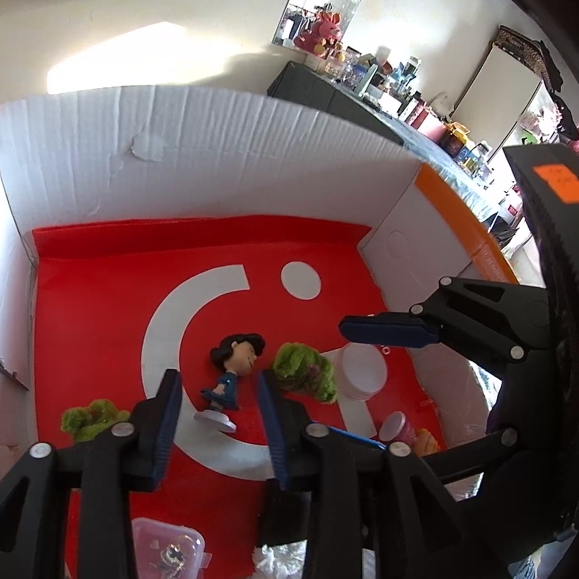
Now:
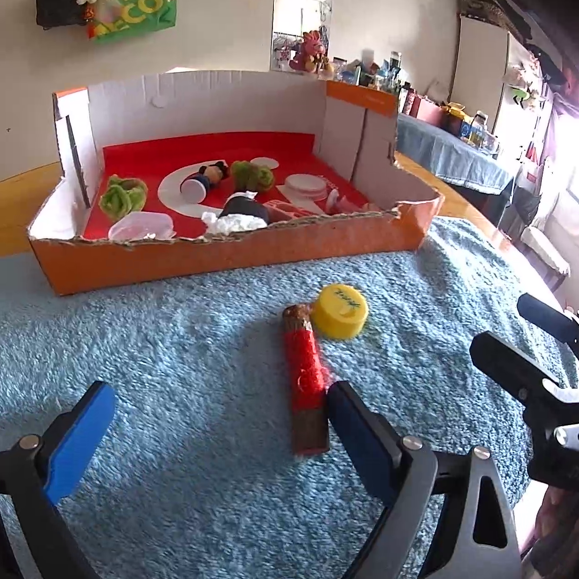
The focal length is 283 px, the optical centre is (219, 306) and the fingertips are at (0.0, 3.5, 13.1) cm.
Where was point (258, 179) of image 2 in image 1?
[318, 393]
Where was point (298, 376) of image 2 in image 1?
out of view
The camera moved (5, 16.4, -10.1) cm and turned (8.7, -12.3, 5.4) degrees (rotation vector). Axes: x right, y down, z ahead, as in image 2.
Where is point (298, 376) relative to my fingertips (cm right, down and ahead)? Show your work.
In image 1: out of view, so can't triangulate
Estimated depth ≈ 11.4 cm
Right of the camera ≈ 3.4 cm
Down from the camera ≈ 3.0 cm
From the fingertips = (right, down, depth) − fingertips = (3.4, 3.0, 11.4) − (0.0, 3.5, 13.1) = (3.4, -0.5, -1.7) cm
Would closing now pinch that exact spot? maybe
